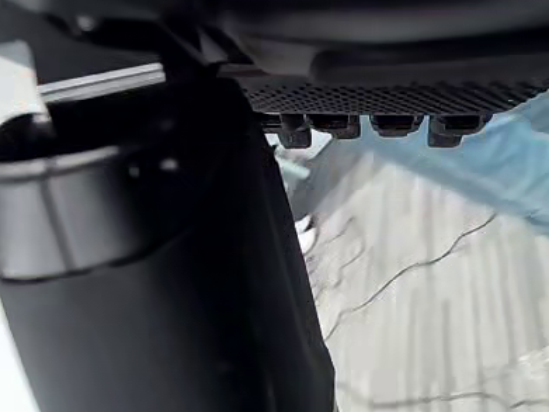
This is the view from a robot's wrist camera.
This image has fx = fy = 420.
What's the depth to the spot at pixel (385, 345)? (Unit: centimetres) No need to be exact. Estimated at 136 centimetres.
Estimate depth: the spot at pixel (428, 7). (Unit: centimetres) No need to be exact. The camera is 5 centimetres from the spot at pixel (428, 7).
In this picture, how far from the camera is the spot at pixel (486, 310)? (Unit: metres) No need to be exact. Around 1.07 metres.
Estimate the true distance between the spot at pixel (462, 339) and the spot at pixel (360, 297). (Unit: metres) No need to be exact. It's about 0.57 metres.
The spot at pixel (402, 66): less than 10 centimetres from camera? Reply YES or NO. YES
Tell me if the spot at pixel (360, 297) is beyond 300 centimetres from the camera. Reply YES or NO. NO
